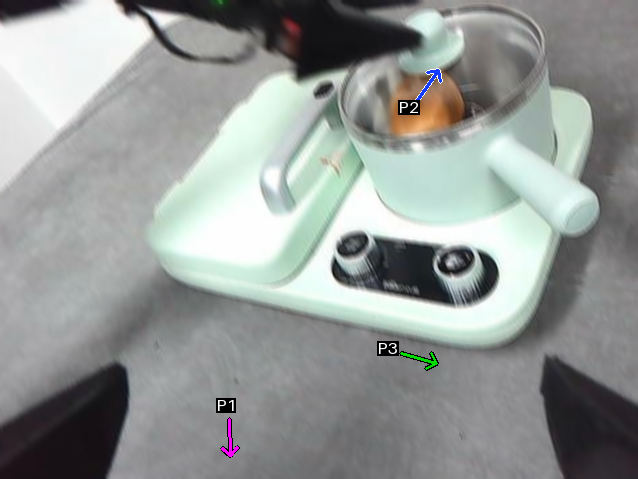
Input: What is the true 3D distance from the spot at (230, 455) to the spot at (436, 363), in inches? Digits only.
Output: 6.9
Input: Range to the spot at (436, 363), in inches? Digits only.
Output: 17.9
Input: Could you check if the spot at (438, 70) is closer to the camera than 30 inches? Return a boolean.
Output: True
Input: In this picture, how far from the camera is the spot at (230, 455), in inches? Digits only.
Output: 18.6
